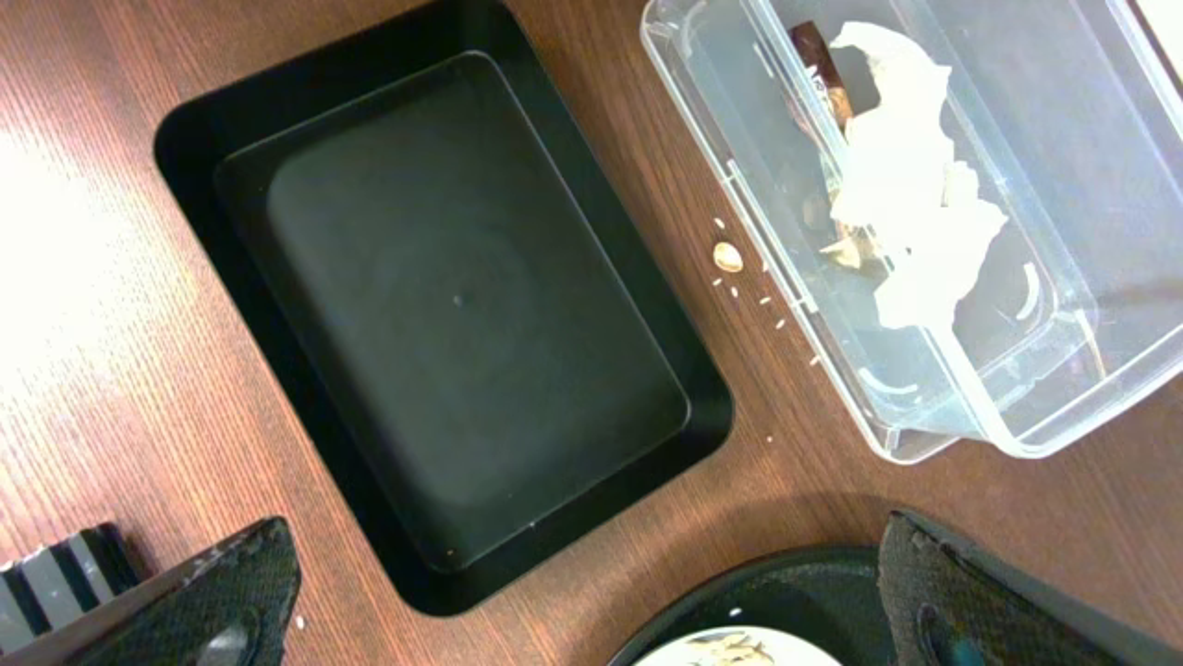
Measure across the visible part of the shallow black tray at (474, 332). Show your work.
Real span ≈ 28.1 cm
Edges: (314, 52), (586, 532)
Span in pixels = √((586 − 314)² + (532 − 52)²) = 552 px
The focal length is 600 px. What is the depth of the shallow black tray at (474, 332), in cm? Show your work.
Distance = focal length × real span ÷ span in pixels = 600 × 28.1 ÷ 552 = 30.5 cm
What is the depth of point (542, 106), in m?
0.335
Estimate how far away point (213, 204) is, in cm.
30.9
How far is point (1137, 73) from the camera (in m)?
0.312
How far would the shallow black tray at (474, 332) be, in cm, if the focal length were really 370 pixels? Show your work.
Distance = focal length × real span ÷ span in pixels = 370 × 28.1 ÷ 552 = 18.8 cm
